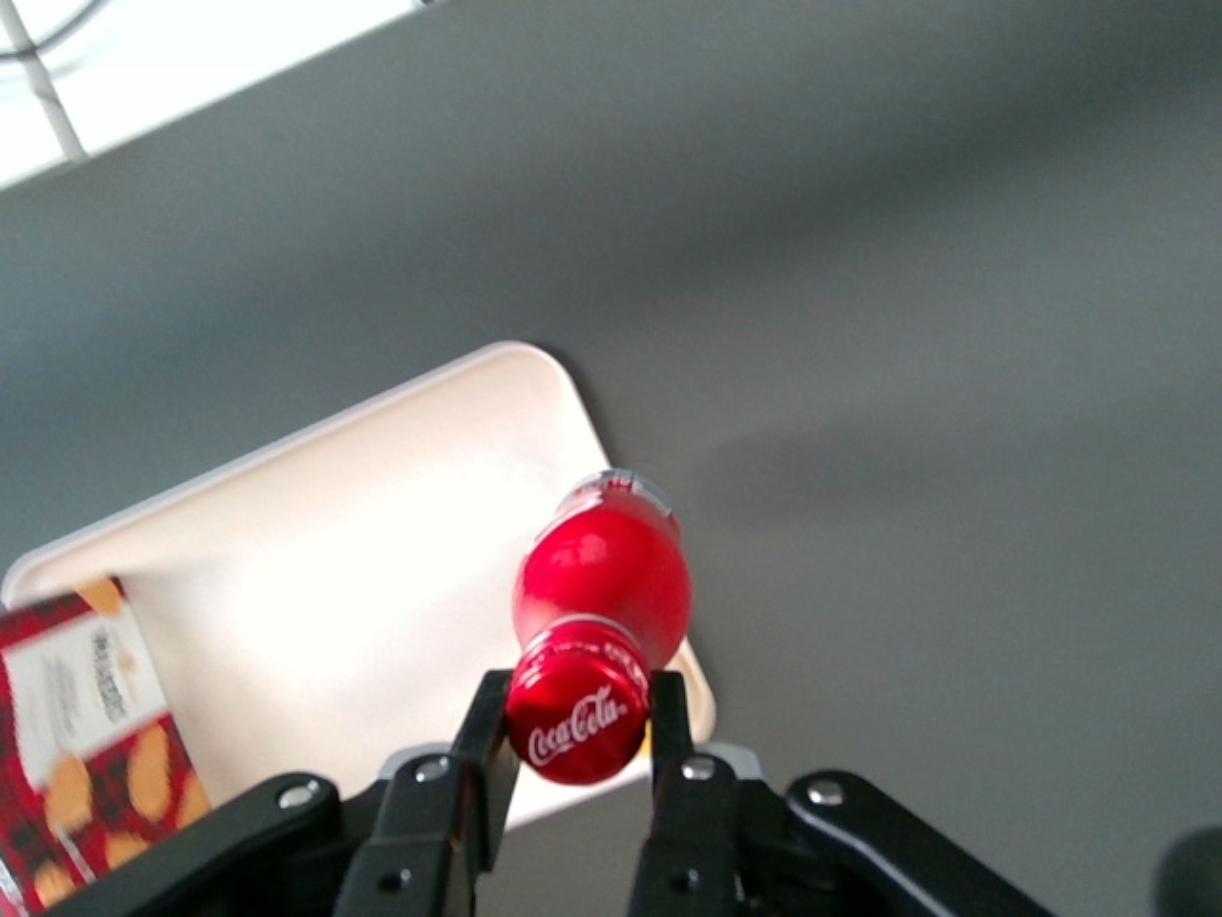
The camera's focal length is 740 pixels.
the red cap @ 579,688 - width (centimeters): 2.5
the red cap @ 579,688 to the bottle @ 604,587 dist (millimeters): 45
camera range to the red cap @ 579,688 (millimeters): 131
